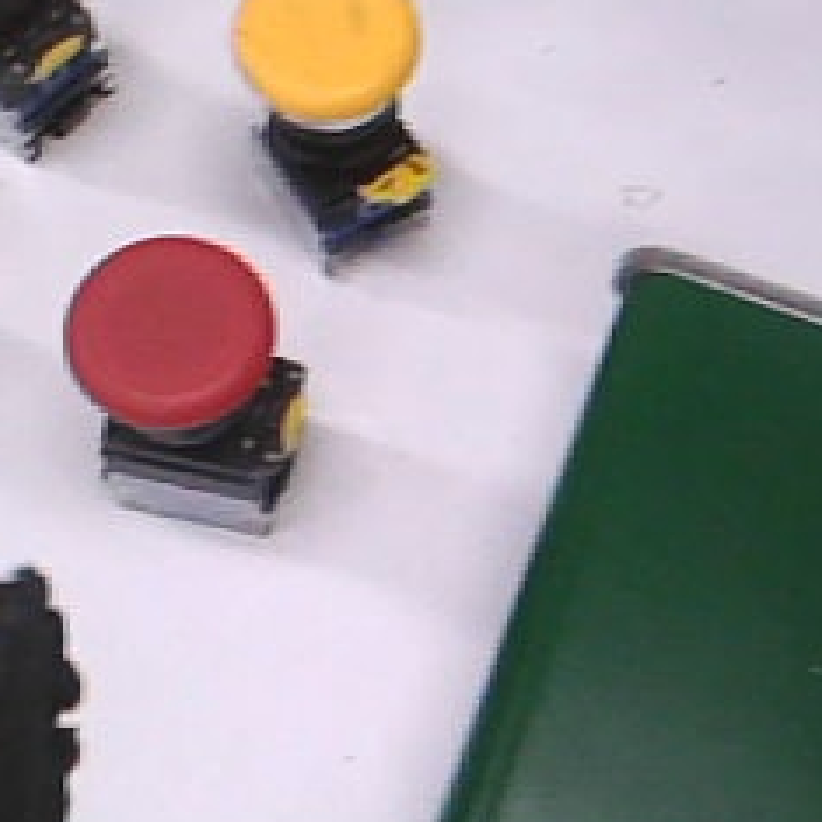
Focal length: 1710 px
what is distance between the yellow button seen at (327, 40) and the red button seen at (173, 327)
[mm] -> approx. 68 millimetres
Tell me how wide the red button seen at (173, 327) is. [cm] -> approx. 3.6 centimetres
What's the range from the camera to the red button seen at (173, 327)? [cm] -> approx. 30.9 centimetres
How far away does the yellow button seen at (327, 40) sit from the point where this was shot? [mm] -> approx. 340 millimetres
